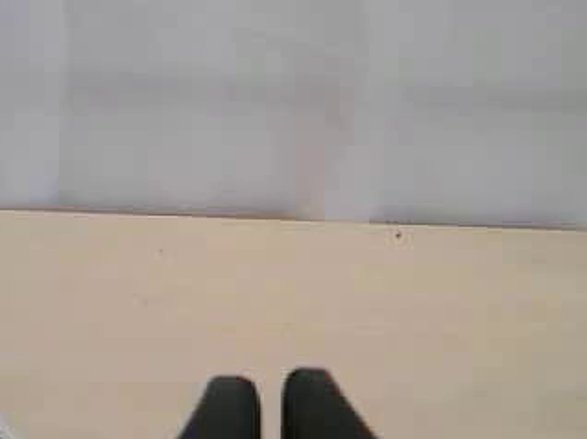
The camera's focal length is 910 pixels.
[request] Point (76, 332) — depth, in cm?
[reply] 55.7
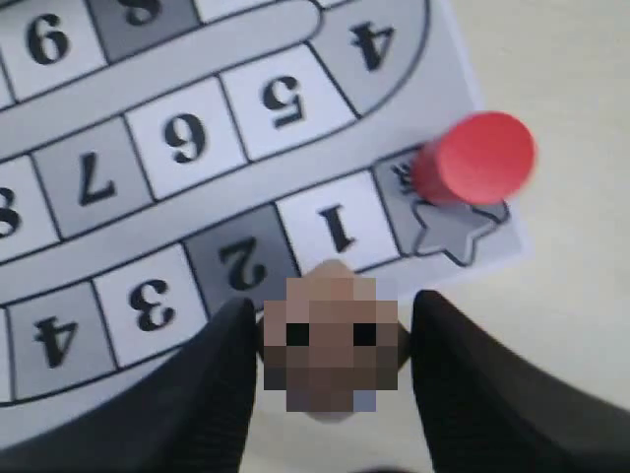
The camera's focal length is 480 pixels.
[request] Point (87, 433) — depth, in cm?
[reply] 6.5
